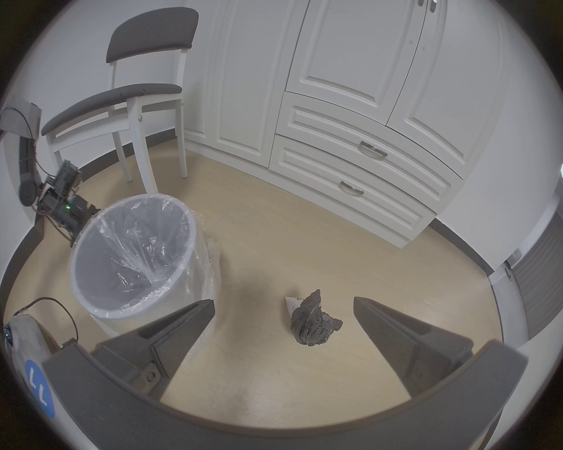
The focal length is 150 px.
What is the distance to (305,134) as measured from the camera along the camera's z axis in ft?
1.831

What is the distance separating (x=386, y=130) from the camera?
415mm

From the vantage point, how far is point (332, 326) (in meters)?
0.249

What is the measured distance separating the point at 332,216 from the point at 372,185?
239 millimetres

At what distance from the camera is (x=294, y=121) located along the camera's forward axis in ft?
1.772

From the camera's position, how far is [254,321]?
0.341 metres

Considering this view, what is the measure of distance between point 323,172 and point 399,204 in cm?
35.7

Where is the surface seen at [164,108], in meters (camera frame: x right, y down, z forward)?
(-0.464, -0.464, 0.413)

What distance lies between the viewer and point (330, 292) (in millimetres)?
441

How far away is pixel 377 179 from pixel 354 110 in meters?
0.275

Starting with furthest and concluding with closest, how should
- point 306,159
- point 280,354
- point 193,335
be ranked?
point 306,159 → point 280,354 → point 193,335

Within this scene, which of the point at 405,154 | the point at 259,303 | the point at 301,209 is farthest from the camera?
the point at 301,209

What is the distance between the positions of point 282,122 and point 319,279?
62.2 centimetres

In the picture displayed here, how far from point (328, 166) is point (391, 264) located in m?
0.517

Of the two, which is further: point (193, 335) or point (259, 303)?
point (259, 303)

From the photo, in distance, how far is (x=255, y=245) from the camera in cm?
50.7

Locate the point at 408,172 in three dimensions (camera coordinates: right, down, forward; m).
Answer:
(0.482, -0.199, 0.455)

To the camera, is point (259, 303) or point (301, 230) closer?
point (259, 303)

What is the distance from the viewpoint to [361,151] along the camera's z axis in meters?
0.500

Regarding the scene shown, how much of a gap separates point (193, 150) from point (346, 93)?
3.175ft

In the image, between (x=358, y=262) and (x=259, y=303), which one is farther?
(x=358, y=262)

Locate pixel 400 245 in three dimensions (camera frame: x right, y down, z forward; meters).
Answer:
(0.606, 0.104, 0.656)

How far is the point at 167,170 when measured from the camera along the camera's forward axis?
2.317 ft
